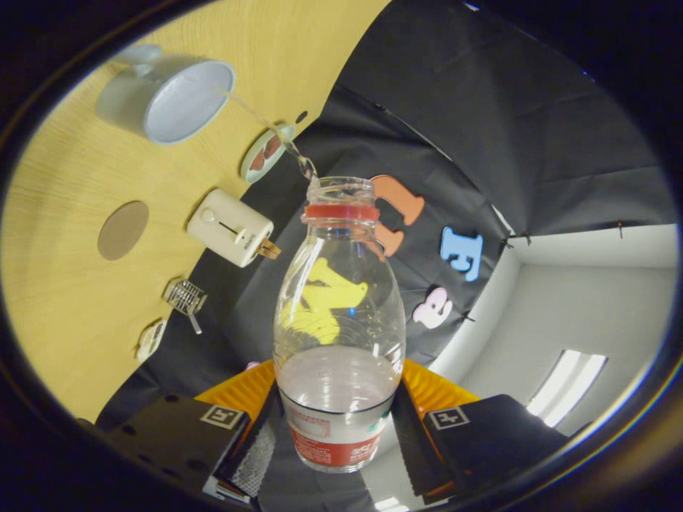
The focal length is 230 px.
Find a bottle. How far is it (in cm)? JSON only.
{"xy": [339, 311], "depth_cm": 8.2}
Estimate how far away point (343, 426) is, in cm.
7.8
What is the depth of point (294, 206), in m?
0.783
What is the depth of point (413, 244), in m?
1.015
